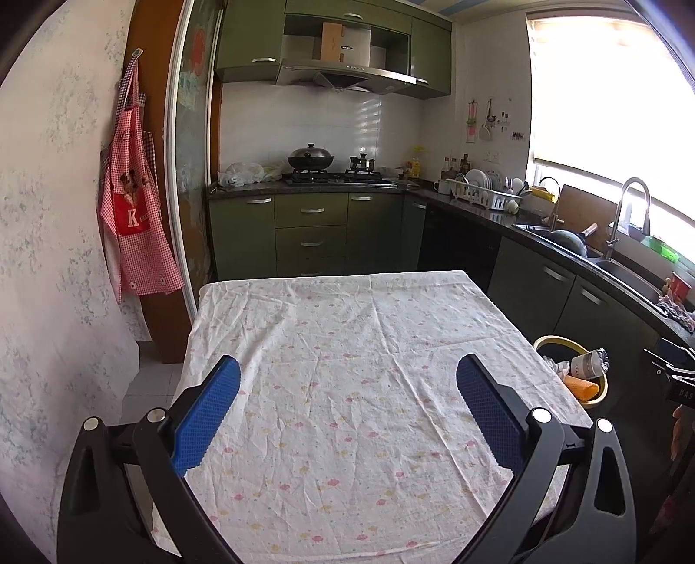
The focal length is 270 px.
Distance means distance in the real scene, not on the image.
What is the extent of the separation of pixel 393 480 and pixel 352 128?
7.393 feet

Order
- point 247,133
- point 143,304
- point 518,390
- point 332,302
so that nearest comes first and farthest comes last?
point 518,390 → point 332,302 → point 143,304 → point 247,133

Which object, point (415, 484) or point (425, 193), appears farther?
point (425, 193)

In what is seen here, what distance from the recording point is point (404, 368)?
1.240 feet

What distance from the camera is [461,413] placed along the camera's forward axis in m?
0.301

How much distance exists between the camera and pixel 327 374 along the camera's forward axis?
364mm

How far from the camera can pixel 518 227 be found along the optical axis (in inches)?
38.84

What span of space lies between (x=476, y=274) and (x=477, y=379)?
49.93 inches

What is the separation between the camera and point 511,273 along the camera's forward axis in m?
0.984

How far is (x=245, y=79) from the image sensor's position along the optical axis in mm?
1417

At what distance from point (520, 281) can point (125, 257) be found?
1.605 m

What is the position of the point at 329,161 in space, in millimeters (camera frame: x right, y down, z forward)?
(-109, -857, 1689)

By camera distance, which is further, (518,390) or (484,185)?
(484,185)

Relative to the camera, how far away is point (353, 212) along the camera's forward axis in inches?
66.95

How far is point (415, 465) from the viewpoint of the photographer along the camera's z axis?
240 millimetres

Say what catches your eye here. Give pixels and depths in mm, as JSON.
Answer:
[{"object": "red checked apron", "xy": [135, 217], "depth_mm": 750}, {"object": "desk", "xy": [348, 347], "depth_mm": 418}]

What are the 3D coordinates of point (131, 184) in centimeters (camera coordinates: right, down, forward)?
(-80.2, -38.3, 71.2)

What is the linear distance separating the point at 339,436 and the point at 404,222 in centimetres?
168.5
